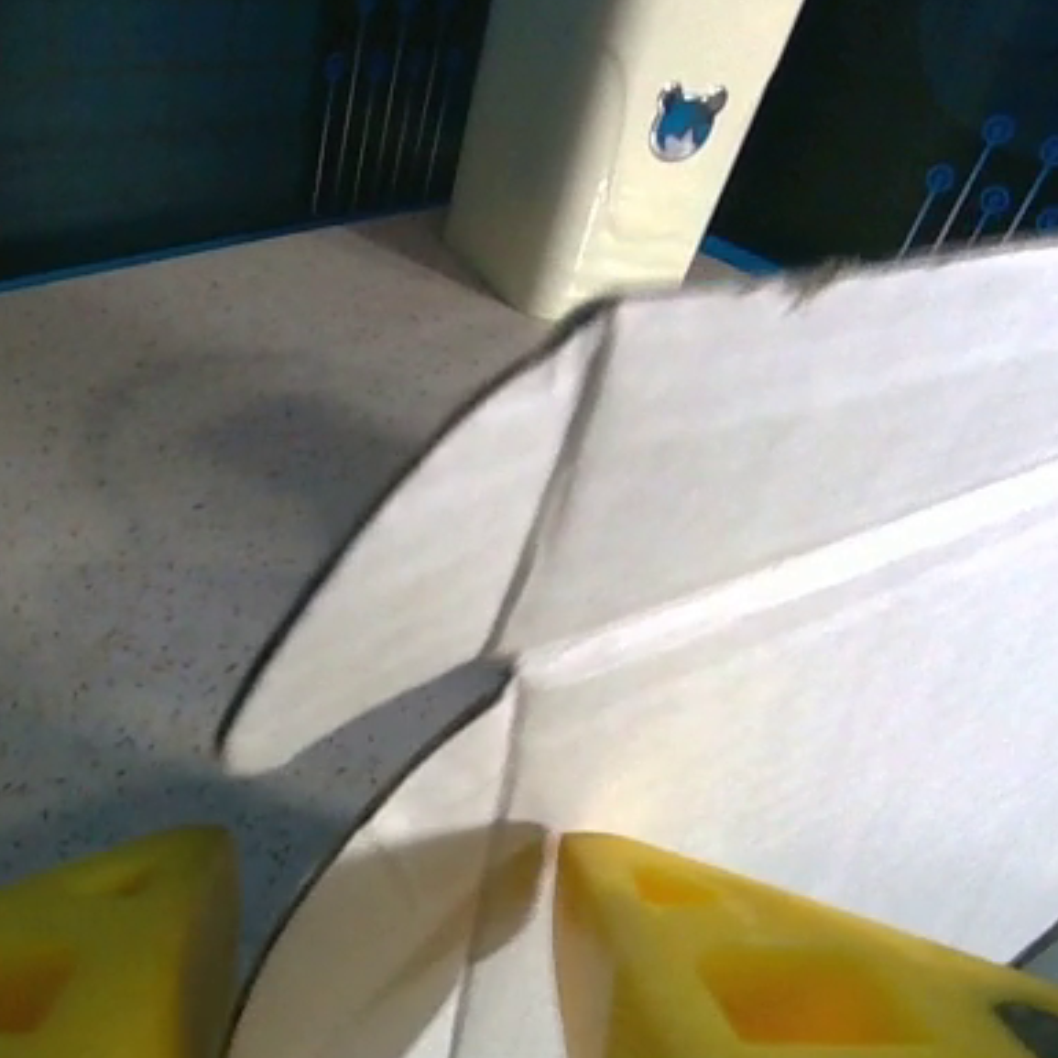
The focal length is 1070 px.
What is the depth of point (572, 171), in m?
0.564
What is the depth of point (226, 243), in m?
0.628
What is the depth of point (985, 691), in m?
0.139
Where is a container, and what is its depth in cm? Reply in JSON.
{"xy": [638, 105], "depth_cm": 54.3}
